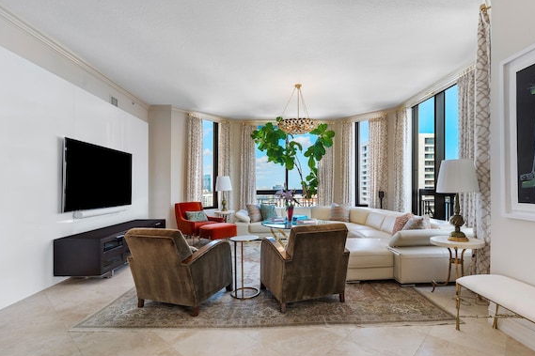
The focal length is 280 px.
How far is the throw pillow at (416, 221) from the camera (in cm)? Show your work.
Opposite edges: (402, 227), (431, 226)
Real size ~ 38.5 cm
Apparent size = sqrt((431 - 402)**2 + (227 - 226)**2) = 29 px
Depth = focal length * real size / apparent size = 280 * 38.5 / 29 = 371.7 cm
